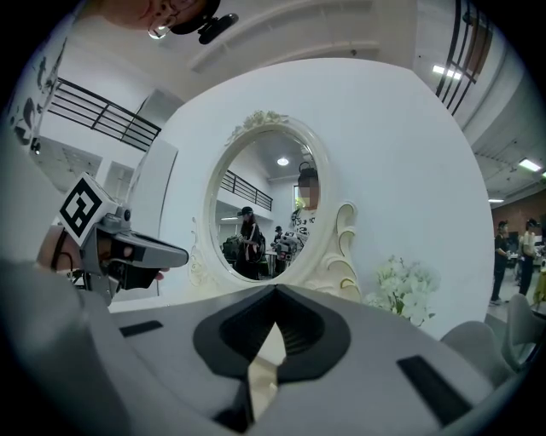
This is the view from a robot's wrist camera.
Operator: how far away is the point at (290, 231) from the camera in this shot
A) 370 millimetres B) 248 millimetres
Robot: A
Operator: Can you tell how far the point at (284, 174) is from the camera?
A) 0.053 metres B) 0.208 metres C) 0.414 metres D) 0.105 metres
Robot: C
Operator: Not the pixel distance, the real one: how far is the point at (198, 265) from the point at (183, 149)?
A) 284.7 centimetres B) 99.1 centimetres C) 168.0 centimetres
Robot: B
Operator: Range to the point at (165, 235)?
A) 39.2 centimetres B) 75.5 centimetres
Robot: B
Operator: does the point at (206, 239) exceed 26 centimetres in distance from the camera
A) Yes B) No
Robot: A
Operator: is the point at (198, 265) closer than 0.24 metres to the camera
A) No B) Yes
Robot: A
